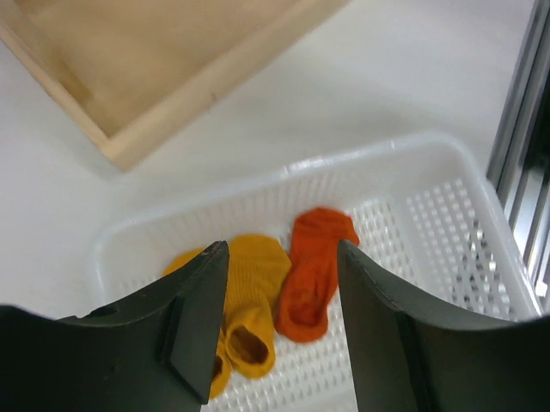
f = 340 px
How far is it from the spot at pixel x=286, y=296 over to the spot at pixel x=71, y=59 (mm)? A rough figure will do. 359 millimeters
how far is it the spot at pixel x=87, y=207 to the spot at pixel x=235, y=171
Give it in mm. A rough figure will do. 163 millimeters
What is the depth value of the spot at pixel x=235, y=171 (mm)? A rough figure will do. 383 millimeters
